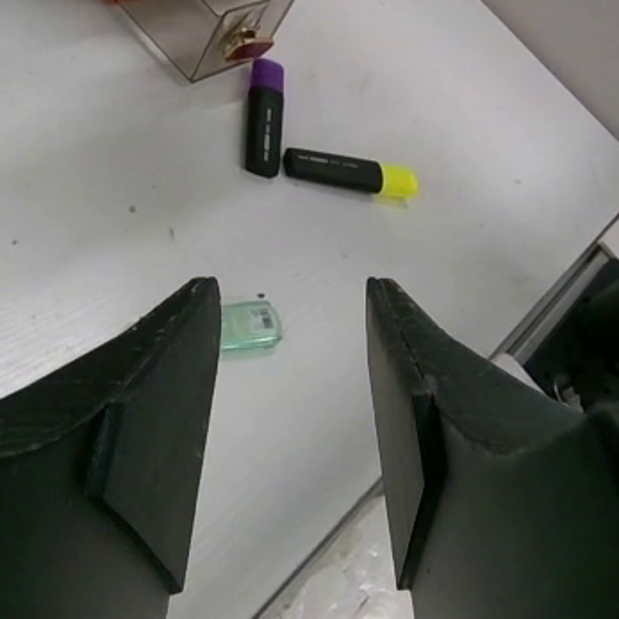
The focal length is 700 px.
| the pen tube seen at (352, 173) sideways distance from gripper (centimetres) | right 3 |
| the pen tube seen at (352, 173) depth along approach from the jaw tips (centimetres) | 26 |
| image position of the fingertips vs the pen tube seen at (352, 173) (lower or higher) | lower |
